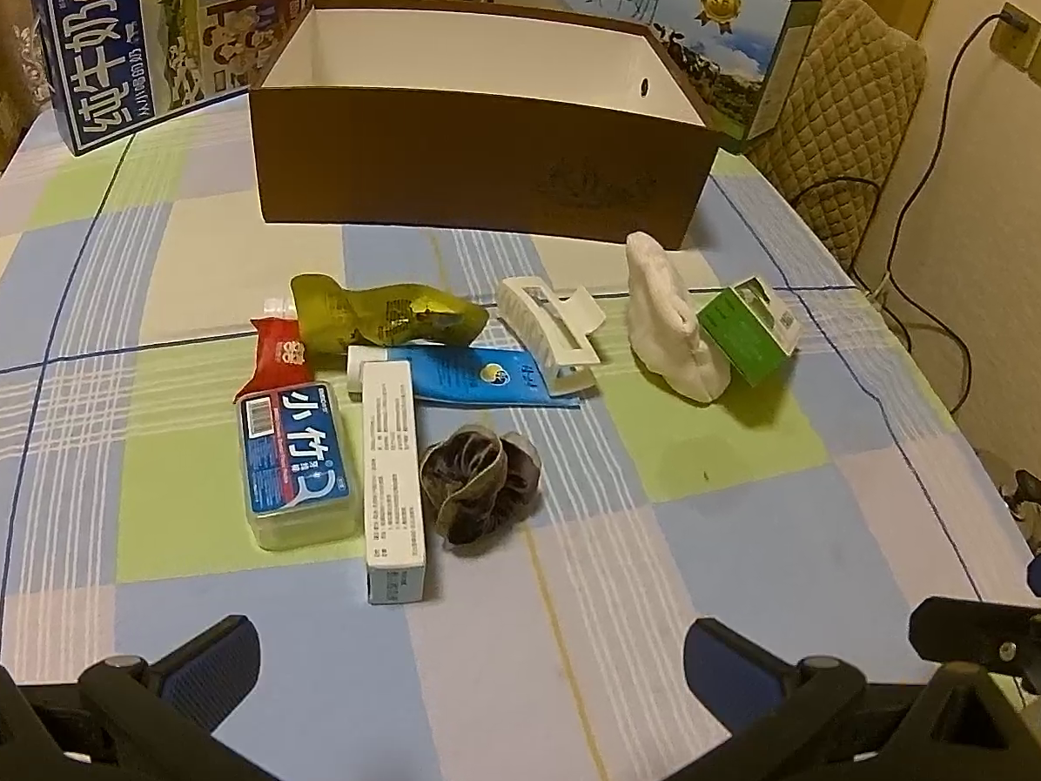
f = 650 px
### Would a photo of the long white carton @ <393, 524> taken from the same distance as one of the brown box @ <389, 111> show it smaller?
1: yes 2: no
1

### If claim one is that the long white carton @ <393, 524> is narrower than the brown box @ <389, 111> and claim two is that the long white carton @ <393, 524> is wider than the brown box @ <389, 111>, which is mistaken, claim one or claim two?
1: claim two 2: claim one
1

